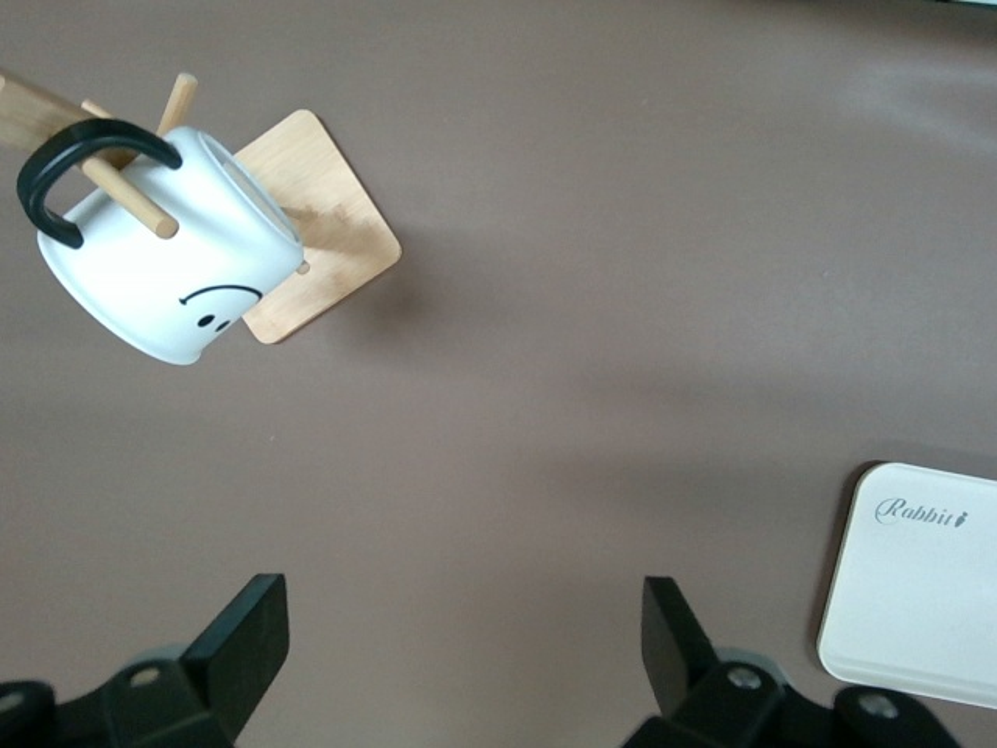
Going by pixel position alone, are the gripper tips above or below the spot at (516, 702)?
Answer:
In the picture, the gripper tips are above the spot at (516, 702).
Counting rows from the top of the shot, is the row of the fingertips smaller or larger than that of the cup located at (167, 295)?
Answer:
The row number is larger for the fingertips.
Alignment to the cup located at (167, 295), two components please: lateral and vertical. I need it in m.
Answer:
The gripper is lined up with the cup located at (167, 295) once it moves 0.148 m to the left and 0.092 m up.
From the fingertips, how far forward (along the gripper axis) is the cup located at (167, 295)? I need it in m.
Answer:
Measured along the approach axis, the fingertips are short of the cup located at (167, 295) by 0.127 m.
